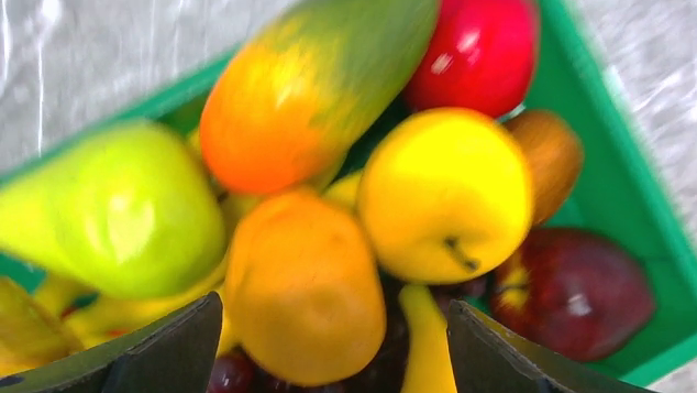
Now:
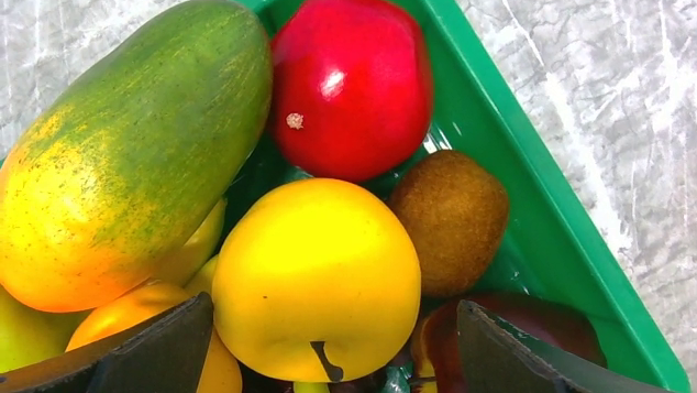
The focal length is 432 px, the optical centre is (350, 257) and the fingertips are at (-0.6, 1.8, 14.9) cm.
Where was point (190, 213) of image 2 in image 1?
[369, 117]
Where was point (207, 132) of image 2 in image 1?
[397, 52]
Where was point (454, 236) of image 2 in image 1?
[542, 175]
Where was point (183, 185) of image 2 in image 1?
[372, 92]
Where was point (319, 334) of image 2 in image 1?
[456, 230]
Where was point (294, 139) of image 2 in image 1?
[432, 83]
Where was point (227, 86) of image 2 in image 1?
[417, 19]
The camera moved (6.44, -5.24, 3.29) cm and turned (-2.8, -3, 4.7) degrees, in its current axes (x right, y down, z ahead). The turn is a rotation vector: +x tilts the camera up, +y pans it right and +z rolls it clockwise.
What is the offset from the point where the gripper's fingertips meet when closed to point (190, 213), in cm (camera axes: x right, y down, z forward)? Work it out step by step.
Same point in image 1: (369, 117)
Lens distortion: small
With the camera's turn undone = (369, 117) rotated by (2.8, 3, -4.7) degrees = (380, 91)
Shift in x = 380 - 190 = 190 px
Pixels from centre = 380 - 350 = 30 px
Depth = (focal length * move right - pixels from centre * move ahead) / shift = (432 * 6.44 - 30 * 3.29) / 190 = (2782.08 - 98.7) / 190 = 2683.38 / 190 = 14.1 cm
Right of the camera = (x - centre x) * depth / focal length = (190 - 350) * 14.1 / 432 = -5.2 cm
Down from the camera = (y - centre y) * depth / focal length = (213 - 257) * 14.1 / 432 = -1.4 cm
From the fingertips = (right, down, depth) - fingertips = (-5.2, -1.4, 14.1) - (-0.6, 1.8, 14.9) = (-4.6, -3.2, -0.8) cm
Between the fingers? no
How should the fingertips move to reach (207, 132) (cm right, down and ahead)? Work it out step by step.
Same point in image 1: (397, 52)
Lens distortion: small
With the camera's turn undone = (397, 52) rotated by (2.8, 3, -4.7) degrees = (403, 20)
Shift in x = 403 - 207 = 196 px
Pixels from centre = 403 - 350 = 53 px
Depth = (focal length * move right - pixels from centre * move ahead) / shift = (432 * 6.44 - 53 * 3.29) / 196 = (2782.08 - 174.37) / 196 = 2607.71 / 196 = 13.3 cm
Right of the camera = (x - centre x) * depth / focal length = (207 - 350) * 13.3 / 432 = -4.4 cm
Down from the camera = (y - centre y) * depth / focal length = (132 - 257) * 13.3 / 432 = -3.8 cm
From the fingertips = (right, down, depth) - fingertips = (-4.4, -3.8, 13.3) - (-0.6, 1.8, 14.9) = (-3.8, -5.6, -1.6) cm
Between the fingers? no
